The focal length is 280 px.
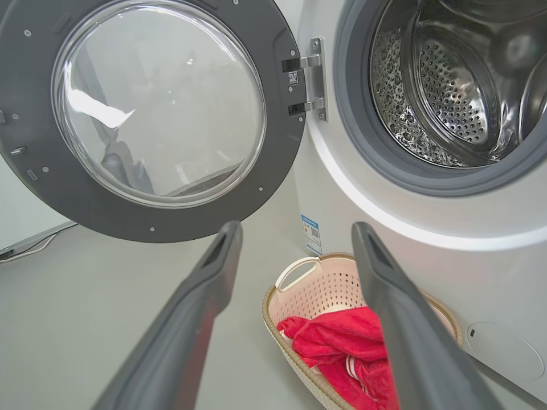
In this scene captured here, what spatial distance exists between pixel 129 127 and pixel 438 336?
0.43 metres

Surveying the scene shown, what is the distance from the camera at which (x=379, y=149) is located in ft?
1.50

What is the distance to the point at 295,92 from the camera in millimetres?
480

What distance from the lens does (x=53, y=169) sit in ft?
1.26

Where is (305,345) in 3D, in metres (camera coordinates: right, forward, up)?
(0.048, 0.417, -0.219)

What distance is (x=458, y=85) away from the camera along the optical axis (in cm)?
59.5

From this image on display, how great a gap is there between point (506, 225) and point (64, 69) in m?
0.58

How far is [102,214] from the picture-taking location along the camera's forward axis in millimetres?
422

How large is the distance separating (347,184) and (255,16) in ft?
0.99

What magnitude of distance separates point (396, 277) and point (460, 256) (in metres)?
0.38

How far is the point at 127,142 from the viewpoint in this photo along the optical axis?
40.0cm

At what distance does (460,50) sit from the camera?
570 millimetres

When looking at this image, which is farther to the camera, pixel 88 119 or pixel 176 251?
pixel 176 251

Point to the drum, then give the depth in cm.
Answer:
(450, 96), 61.4 cm

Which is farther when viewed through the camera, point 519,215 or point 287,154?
point 287,154

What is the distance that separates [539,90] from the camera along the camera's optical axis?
486 millimetres

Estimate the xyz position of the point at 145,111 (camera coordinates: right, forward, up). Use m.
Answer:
(-0.173, 0.394, 0.126)

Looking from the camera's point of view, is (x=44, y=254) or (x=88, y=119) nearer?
(x=88, y=119)
